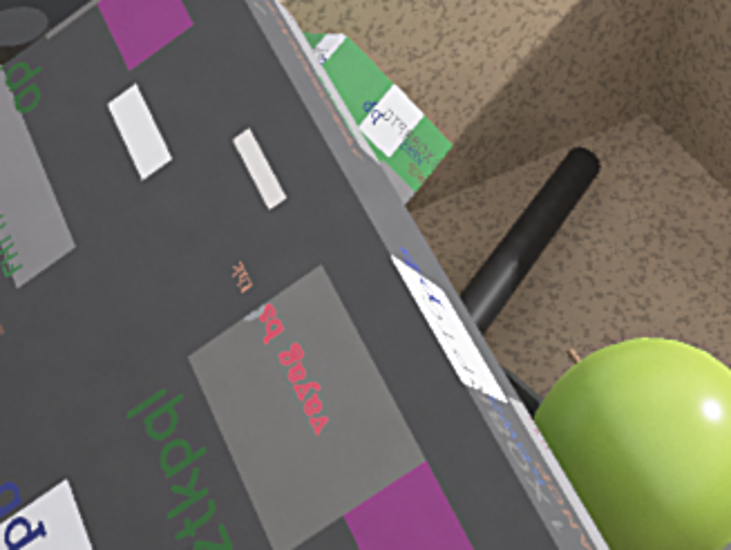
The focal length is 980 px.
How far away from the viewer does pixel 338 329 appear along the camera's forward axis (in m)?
0.224

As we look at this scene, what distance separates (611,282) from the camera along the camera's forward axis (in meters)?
0.526

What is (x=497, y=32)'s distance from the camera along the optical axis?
49.7 cm

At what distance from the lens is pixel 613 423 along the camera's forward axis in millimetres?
306
